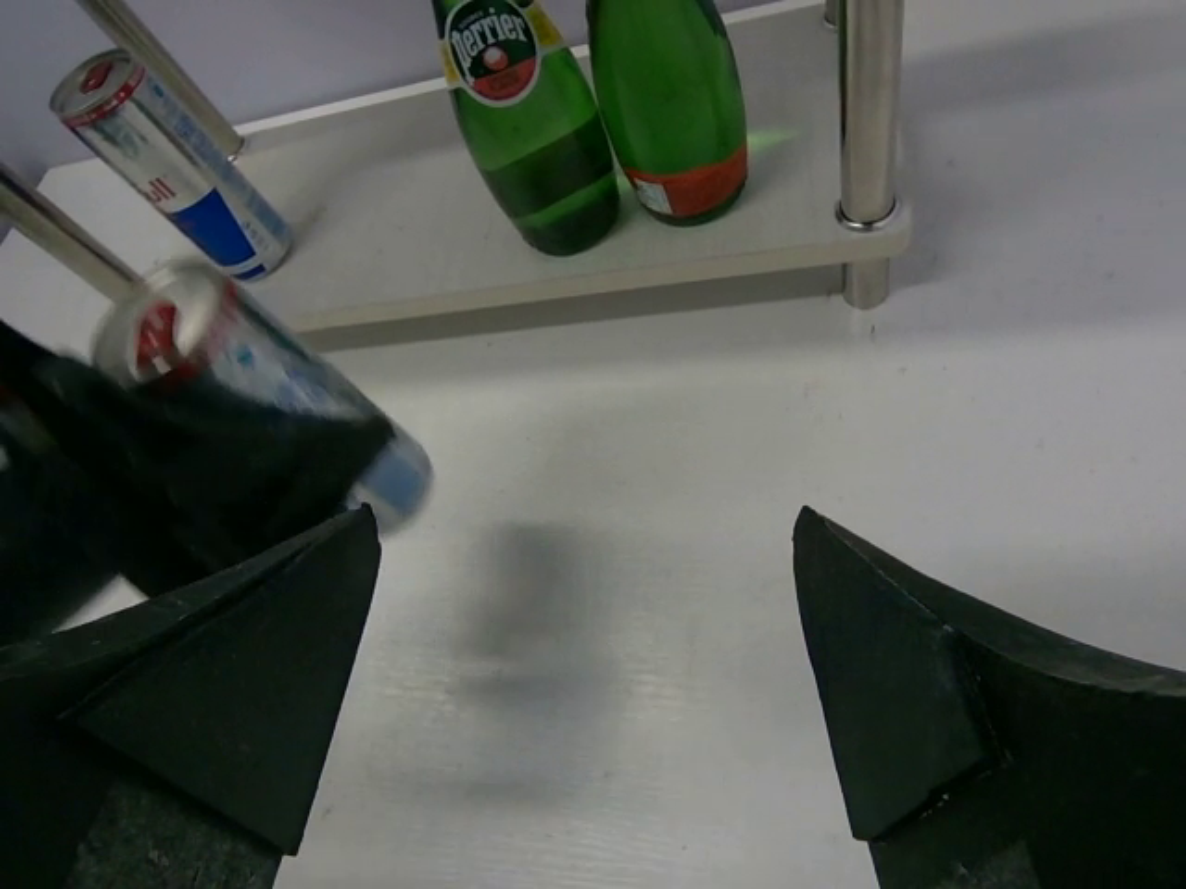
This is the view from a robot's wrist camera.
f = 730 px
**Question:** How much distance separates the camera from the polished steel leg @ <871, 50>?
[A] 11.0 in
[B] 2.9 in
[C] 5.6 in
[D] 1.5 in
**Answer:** [A] 11.0 in

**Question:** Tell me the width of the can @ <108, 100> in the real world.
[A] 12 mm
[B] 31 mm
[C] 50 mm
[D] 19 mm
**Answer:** [C] 50 mm

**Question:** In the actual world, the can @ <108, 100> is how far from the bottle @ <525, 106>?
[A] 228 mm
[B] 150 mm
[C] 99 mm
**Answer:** [A] 228 mm

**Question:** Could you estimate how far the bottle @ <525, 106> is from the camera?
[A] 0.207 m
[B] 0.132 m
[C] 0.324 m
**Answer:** [C] 0.324 m

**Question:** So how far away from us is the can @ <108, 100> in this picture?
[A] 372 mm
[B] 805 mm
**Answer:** [A] 372 mm

